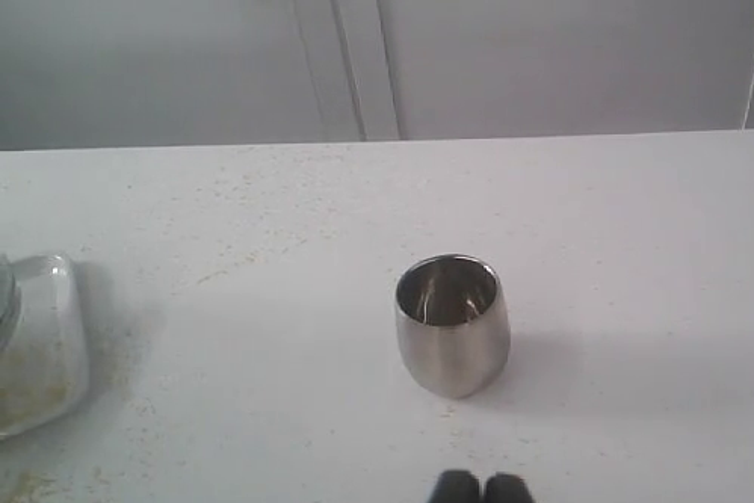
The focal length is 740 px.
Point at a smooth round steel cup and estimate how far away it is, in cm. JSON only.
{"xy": [451, 308], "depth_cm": 50.4}
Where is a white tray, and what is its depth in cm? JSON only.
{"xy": [46, 355], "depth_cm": 56.0}
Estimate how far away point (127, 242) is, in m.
0.654
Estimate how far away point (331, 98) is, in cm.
113.8
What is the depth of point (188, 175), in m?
0.719
